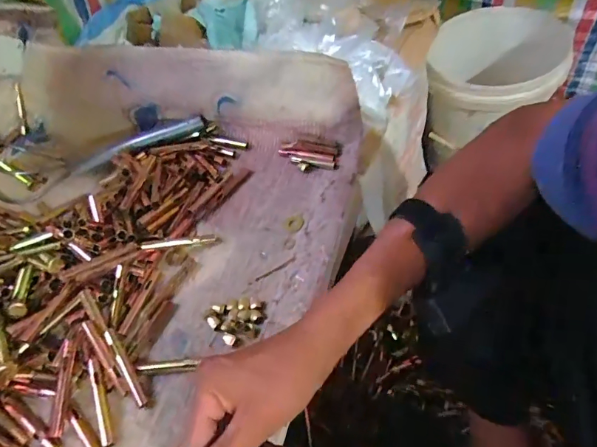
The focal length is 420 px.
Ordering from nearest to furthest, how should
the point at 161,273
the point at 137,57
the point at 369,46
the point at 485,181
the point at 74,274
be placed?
the point at 485,181, the point at 74,274, the point at 161,273, the point at 137,57, the point at 369,46

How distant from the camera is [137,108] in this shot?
0.636m

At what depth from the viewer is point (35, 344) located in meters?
0.426

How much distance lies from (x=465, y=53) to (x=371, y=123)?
1.677 ft

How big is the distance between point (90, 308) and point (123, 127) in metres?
0.340

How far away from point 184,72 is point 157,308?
0.324 m

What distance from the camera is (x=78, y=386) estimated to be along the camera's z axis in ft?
1.347

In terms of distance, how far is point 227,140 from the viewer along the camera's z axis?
0.630 meters

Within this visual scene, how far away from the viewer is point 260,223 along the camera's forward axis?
1.750 ft

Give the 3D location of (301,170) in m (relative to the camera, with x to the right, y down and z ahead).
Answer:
(0.003, -0.073, 0.573)

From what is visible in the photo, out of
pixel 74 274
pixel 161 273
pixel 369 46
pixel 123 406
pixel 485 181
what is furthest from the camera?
pixel 369 46

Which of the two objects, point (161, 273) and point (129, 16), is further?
point (129, 16)

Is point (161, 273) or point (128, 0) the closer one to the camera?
point (161, 273)

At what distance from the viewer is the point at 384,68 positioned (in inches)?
28.24

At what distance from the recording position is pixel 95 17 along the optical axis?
848 mm

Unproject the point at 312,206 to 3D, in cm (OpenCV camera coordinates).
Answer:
(1.8, -2.1, 52.8)

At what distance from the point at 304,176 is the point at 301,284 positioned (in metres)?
0.173

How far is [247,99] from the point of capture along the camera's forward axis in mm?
581

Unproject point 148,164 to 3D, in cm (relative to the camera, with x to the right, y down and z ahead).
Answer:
(-20.8, -8.3, 57.4)

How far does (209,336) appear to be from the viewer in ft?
1.433

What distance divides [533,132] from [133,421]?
42.3 cm

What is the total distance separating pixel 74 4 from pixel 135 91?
1.126ft

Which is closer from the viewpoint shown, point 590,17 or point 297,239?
point 297,239
